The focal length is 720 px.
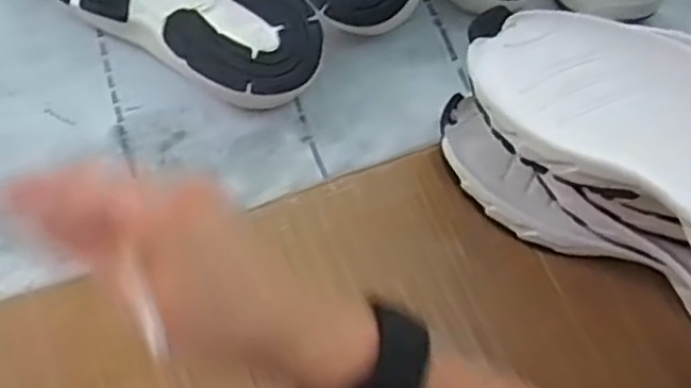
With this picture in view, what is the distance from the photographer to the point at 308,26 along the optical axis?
488mm

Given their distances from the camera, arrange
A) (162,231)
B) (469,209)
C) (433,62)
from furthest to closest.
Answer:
1. (433,62)
2. (469,209)
3. (162,231)

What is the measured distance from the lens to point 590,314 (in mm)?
455

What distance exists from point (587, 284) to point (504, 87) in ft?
0.442

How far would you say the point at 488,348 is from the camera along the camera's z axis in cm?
44.2

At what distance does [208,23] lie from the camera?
48.4 centimetres

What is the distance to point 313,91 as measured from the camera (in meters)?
0.515

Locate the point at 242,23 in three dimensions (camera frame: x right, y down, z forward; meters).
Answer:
(-0.070, -0.116, 0.482)

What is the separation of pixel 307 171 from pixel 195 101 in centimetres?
9.4

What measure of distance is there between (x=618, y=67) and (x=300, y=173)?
0.209 m

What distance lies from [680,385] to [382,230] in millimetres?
189

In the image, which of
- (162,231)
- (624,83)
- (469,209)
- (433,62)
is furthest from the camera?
(433,62)

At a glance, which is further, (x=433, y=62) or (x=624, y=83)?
(x=433, y=62)

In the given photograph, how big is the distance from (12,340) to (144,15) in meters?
0.232

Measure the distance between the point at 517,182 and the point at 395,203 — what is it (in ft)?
0.249

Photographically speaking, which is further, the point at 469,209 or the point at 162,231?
the point at 469,209

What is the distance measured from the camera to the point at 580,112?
396 mm

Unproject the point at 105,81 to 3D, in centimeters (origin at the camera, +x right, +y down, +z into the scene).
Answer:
(-17.3, -8.1, 50.6)

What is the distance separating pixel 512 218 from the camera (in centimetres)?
44.7

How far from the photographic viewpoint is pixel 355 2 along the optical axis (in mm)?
495

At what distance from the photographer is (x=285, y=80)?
0.475 meters

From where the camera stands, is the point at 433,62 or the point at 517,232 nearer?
the point at 517,232

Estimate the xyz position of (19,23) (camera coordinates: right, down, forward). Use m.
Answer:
(-0.244, -0.127, 0.516)
